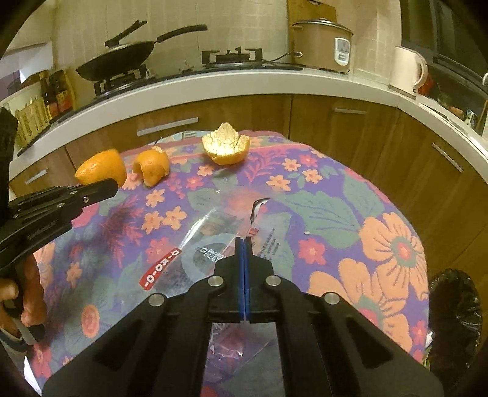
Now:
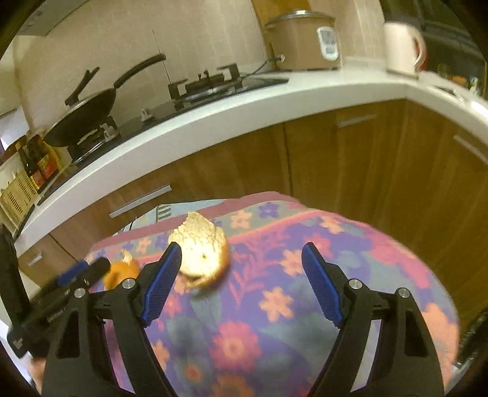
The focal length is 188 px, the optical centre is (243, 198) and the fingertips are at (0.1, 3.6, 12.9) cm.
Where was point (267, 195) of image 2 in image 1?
[274, 133]
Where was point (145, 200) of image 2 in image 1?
[172, 125]
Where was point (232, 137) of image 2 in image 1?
[254, 94]
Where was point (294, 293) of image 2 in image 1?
[292, 180]
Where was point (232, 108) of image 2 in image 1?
[258, 74]
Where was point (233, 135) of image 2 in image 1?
[255, 92]
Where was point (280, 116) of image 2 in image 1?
[291, 89]
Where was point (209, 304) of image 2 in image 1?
[228, 181]
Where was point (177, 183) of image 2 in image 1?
[201, 118]
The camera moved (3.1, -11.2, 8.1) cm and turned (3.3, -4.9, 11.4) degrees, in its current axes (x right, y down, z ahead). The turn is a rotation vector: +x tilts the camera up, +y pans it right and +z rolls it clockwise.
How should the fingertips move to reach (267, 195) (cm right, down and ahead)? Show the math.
Match in image 1: (274, 133)
Lens distortion: too large to triangulate
Estimated depth ≈ 25.8 cm
Right of the camera = (x - centre x) · depth / focal length = (267 - 243) · 25.8 / 188 = 3.3 cm
Down from the camera = (y - centre y) · depth / focal length = (195 - 198) · 25.8 / 188 = -0.4 cm
Offset = (right, down, depth) - fingertips = (3.3, -0.4, 25.8) - (0.1, 3.6, 12.9) = (3.2, -4.0, 12.9) cm
Is that point where the fingertips would close? no
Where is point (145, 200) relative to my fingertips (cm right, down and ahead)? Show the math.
Match in image 1: (172, 125)
Lens distortion: too large to triangulate
Estimated depth ≈ 31.4 cm
Right of the camera ≈ -18.2 cm
Down from the camera ≈ 0.4 cm
Offset = (right, down, depth) - fingertips = (-18.2, 0.4, 31.4) - (0.1, 3.6, 12.9) = (-18.3, -3.2, 18.5) cm
Is that point where the fingertips would close? no
